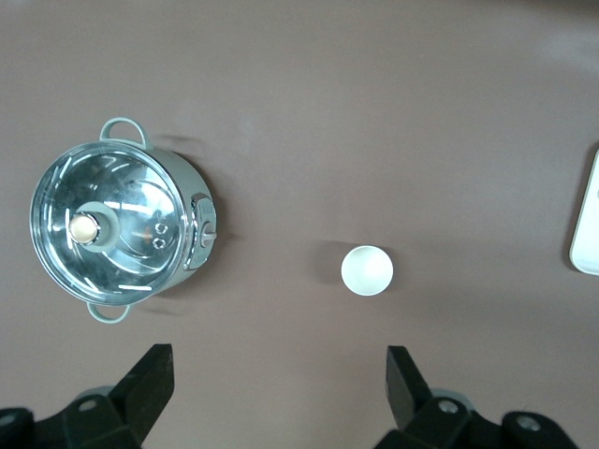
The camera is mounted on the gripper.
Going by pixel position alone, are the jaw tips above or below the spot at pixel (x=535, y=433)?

Above.

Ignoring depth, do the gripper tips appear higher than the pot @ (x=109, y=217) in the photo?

No.

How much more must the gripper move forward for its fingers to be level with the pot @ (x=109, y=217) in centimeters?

Approximately 32.9 cm.

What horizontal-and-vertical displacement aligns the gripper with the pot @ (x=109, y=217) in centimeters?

25.2 cm left and 4.9 cm up.

